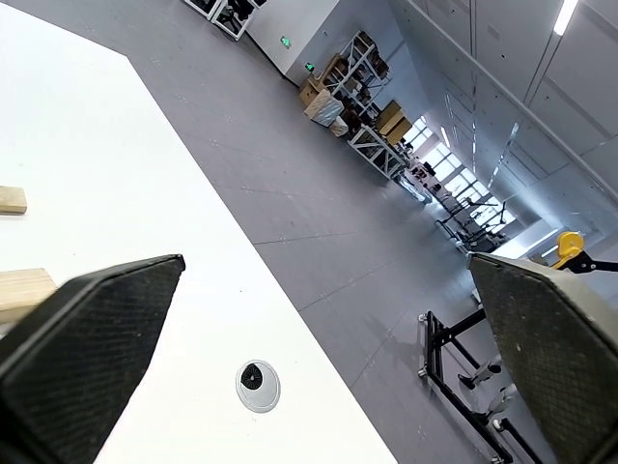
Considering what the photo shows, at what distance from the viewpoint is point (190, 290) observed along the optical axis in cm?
35.2

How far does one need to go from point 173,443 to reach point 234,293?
0.182m

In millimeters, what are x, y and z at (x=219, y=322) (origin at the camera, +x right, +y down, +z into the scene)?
(-120, 91, 351)

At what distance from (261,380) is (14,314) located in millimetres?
226

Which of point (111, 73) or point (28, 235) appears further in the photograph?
point (111, 73)

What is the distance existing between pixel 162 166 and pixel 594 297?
0.521m

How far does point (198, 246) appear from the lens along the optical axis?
1.343 feet

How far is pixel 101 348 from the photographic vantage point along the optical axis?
0.211 feet

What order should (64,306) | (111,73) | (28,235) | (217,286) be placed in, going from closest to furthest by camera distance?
(64,306), (28,235), (217,286), (111,73)

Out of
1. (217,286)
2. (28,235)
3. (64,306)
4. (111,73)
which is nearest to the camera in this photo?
(64,306)

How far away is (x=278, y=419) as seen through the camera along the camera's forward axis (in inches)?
12.74

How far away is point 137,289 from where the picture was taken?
0.075 m

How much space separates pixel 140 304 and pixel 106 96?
0.560m

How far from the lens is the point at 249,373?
334mm

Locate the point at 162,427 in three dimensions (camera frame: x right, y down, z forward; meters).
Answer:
(-0.131, 0.151, 0.244)

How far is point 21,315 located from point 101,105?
375 millimetres

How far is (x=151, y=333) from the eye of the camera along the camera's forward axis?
0.084 metres

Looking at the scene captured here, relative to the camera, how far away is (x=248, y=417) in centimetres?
30.2

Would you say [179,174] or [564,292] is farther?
[179,174]

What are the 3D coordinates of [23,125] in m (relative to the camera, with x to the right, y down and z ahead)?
(-0.343, -0.140, 0.334)

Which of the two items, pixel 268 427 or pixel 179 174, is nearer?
pixel 268 427

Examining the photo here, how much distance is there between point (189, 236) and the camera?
410mm

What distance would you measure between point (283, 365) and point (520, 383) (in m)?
0.337
